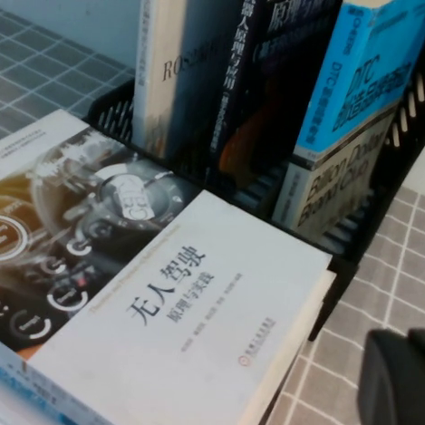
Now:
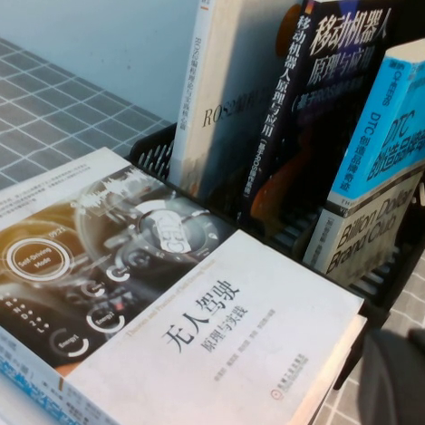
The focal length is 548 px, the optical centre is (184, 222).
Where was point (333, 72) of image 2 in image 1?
[295, 16]
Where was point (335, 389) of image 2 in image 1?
[310, 340]
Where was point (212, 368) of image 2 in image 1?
[178, 339]
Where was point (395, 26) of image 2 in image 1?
out of view
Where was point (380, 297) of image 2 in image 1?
[353, 244]
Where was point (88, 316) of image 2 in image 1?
[49, 295]
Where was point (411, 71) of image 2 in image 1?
[371, 17]
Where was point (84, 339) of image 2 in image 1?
[46, 319]
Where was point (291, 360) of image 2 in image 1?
[258, 324]
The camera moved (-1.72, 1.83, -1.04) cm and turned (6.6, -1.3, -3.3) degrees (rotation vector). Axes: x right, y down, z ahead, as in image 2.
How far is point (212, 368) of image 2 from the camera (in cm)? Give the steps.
In image 1: (178, 339)
Lens distortion: small
Corrected for the turn = (178, 339) rotated by (-6.6, 1.3, 3.3) degrees = (182, 407)
Shift in y = 407 - 368 = 39 px
Pixels from centre = 407 - 222 = 185 px
Depth = (focal length * move down - pixels from centre * move ahead) / shift = (548 * 1.83 - 185 * (-1.04)) / 39 = (1002.84 - (-192.4)) / 39 = 1195.24 / 39 = 30.6 cm
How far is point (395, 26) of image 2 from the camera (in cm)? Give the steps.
In image 1: out of view, so can't triangulate
Depth: about 53.2 cm
